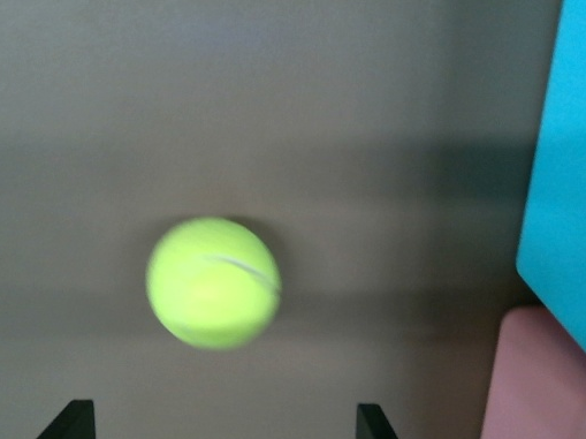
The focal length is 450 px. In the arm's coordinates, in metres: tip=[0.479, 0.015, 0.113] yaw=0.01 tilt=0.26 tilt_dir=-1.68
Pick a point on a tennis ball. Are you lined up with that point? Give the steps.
Tennis ball: at (215, 281)
Where the gripper would land: (239, 324)
Error right in the image ≈ -0.011 m
Error up in the image ≈ 0.022 m
Image right, in the arm's axes = (cos(yaw), sin(yaw)) = (cos(0.01), sin(0.01)) = (1.000, 0.010)
Image up, in the arm's axes = (-sin(yaw), cos(yaw)) = (-0.010, 1.000)
Move = error right · image right + error up · image up = -0.011 · (1.000, 0.010) + 0.022 · (-0.010, 1.000) = (-0.011, 0.022) m
Goal = tip + move = (0.479, 0.015) + (-0.011, 0.022) = (0.468, 0.037) m
Distance to move = √((-0.011)² + 0.022²) = 0.025 m
Lined up (within 0.02 m)? 0.025 ≥ 0.02, so no
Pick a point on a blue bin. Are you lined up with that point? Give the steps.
Blue bin: at (584, 180)
Where the gripper would land: (239, 324)
Error right in the image ≈ 0.152 m
Error up in the image ≈ 0.071 m
Image right, in the arm's axes = (cos(yaw), sin(yaw)) = (cos(0.01), sin(0.01)) = (1.000, 0.010)
Image up, in the arm's axes = (-sin(yaw), cos(yaw)) = (-0.010, 1.000)
Move = error right · image right + error up · image up = 0.152 · (1.000, 0.010) + 0.071 · (-0.010, 1.000) = (0.151, 0.073) m
Goal = tip + move = (0.479, 0.015) + (0.151, 0.073) = (0.630, 0.088) m
Distance to move = √(0.151² + 0.073²) = 0.168 m
Lined up (within 0.02 m)? 0.168 ≥ 0.02, so no
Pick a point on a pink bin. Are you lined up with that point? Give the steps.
Pink bin: at (543, 434)
Where the gripper would land: (239, 324)
Error right in the image ≈ 0.153 m
Error up in the image ≈ -0.056 m
Image right, in the arm's axes = (cos(yaw), sin(yaw)) = (cos(0.01), sin(0.01)) = (1.000, 0.010)
Image up, in the arm's axes = (-sin(yaw), cos(yaw)) = (-0.010, 1.000)
Move = error right · image right + error up · image up = 0.153 · (1.000, 0.010) + (-0.056) · (-0.010, 1.000) = (0.154, -0.054) m
Goal = tip + move = (0.479, 0.015) + (0.154, -0.054) = (0.633, -0.039) m
Distance to move = √(0.154² + (-0.054)²) = 0.163 m
Lined up (within 0.02 m)? 0.163 ≥ 0.02, so no
